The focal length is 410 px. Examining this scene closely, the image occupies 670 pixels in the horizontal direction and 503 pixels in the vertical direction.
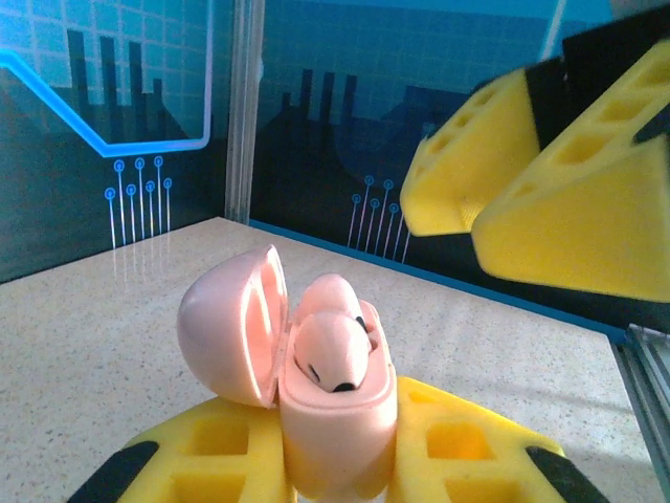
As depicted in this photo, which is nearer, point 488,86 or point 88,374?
point 488,86

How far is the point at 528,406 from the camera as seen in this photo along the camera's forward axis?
0.41 metres

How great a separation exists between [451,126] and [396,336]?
38.6cm

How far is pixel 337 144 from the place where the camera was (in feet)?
2.43

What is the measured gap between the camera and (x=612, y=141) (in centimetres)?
8.1

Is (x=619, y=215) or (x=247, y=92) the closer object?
(x=619, y=215)

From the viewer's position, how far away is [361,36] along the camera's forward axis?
2.204 feet

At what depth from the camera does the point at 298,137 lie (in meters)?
0.77

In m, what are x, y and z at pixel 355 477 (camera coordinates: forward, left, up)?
(0.064, -0.003, -0.036)

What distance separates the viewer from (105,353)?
1.311 ft

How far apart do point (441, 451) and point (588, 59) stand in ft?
0.44

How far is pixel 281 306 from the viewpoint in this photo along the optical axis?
91 mm

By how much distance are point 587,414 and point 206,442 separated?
466mm

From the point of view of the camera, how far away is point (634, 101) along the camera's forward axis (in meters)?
0.09

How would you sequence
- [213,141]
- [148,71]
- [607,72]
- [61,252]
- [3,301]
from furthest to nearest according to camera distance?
1. [213,141]
2. [148,71]
3. [61,252]
4. [3,301]
5. [607,72]

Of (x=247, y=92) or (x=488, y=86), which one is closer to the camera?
(x=488, y=86)

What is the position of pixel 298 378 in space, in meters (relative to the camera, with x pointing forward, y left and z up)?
(0.068, 0.006, -0.021)

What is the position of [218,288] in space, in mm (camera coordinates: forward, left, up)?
(69, 20, -6)

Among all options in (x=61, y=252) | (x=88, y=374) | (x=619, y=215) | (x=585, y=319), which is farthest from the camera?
(x=585, y=319)

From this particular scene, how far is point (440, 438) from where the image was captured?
0.223 feet

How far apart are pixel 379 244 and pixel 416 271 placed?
86mm

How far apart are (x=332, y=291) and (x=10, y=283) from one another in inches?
22.29
